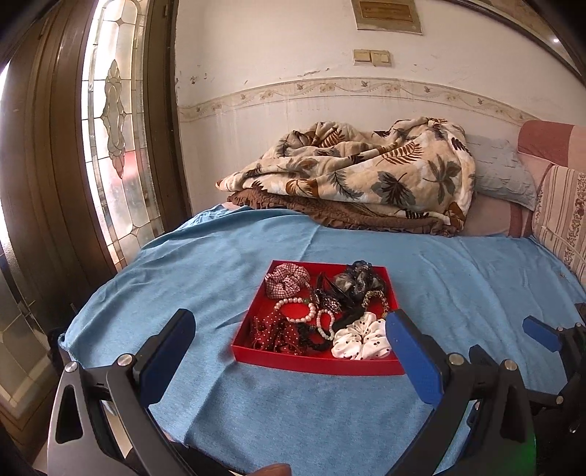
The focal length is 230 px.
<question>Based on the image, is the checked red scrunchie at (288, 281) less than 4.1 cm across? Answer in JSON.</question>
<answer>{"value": false}</answer>
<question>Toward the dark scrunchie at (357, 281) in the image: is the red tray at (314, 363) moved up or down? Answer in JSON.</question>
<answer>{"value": "up"}</answer>
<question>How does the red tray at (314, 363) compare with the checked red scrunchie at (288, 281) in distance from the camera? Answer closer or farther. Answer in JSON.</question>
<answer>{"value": "closer"}</answer>
